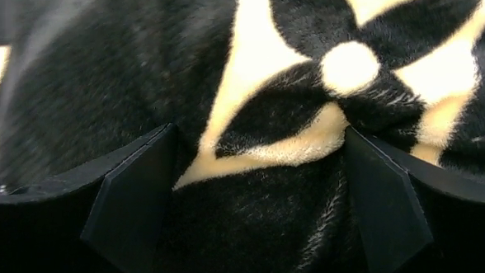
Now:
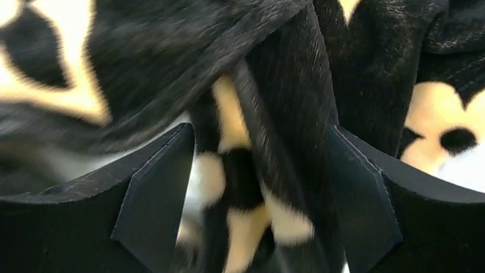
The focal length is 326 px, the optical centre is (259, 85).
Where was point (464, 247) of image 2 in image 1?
on the gripper
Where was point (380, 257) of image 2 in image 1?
on the gripper
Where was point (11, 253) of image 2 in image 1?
on the gripper
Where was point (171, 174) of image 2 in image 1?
on the gripper
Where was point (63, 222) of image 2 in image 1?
on the gripper
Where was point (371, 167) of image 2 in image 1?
on the gripper
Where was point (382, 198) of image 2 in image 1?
on the gripper
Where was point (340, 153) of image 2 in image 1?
on the gripper
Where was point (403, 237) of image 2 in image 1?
on the gripper
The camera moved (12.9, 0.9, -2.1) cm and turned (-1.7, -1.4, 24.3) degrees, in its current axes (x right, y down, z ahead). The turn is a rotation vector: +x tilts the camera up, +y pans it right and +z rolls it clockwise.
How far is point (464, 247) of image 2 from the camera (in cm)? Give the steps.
Same point in image 1: it moves with the camera, so can't triangulate
Depth ≈ 5.1 cm
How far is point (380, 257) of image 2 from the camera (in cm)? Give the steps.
Same point in image 1: it moves with the camera, so can't triangulate
Depth ≈ 7.9 cm
